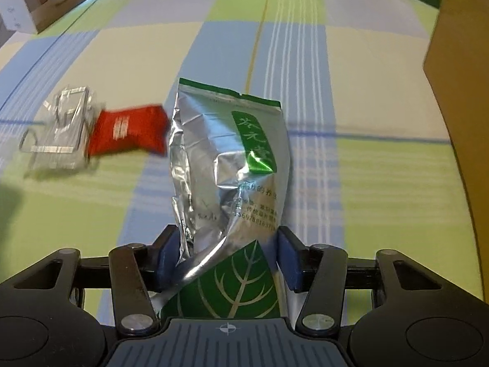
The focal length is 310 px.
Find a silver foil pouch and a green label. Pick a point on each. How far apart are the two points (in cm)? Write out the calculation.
Silver foil pouch: pixel (229, 147), depth ≈ 14.1 cm
Green label: pixel (261, 162), depth ≈ 13.7 cm
Gap across the image ≈ 1.6 cm
Depth gap = 14.1 - 13.7 = 0.4 cm
Distance = √(gap across the image² + depth gap²) = √(1.6² + 0.4²) = 1.6 cm
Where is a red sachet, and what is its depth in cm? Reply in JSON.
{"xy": [130, 129], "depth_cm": 23.3}
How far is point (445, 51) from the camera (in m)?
0.220
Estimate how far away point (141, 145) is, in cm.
23.6
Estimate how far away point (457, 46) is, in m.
0.196
